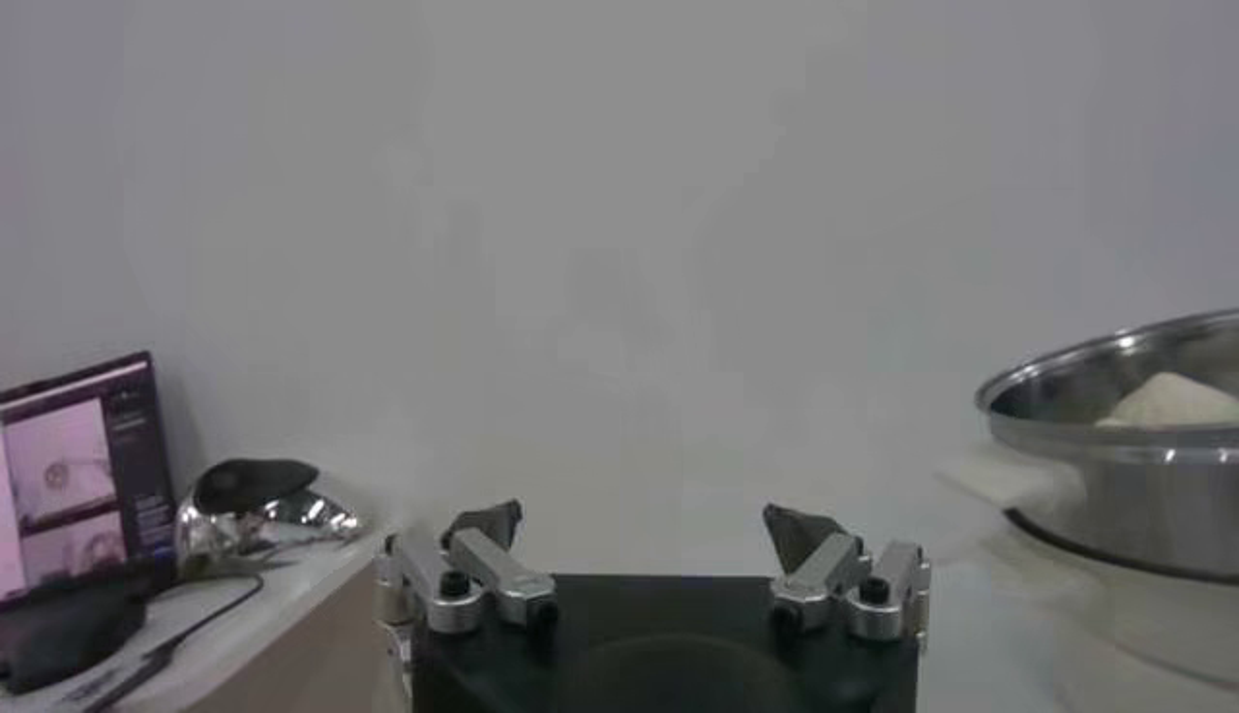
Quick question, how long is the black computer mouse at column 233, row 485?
0.113m
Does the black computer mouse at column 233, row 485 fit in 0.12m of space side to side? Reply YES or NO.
YES
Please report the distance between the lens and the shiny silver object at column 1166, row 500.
0.293m
